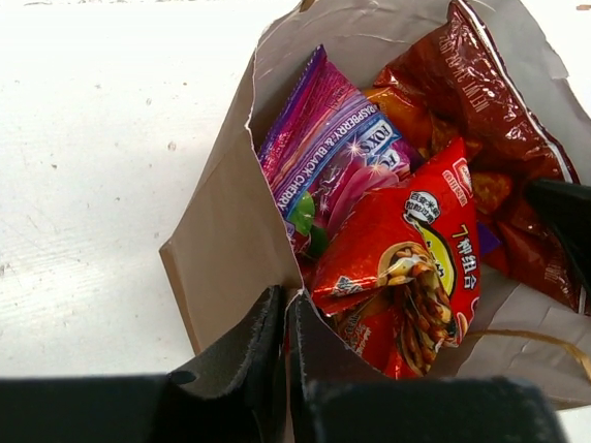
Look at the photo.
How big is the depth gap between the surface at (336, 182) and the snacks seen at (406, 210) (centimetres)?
Roughly 2.8 cm.
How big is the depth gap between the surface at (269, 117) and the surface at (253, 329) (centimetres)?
Roughly 12.0 cm.
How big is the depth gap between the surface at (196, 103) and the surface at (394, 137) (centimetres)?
Roughly 17.1 cm.
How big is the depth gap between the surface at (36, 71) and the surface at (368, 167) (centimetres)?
Roughly 14.4 cm.
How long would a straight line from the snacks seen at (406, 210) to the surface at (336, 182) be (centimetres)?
roughly 4.3 cm
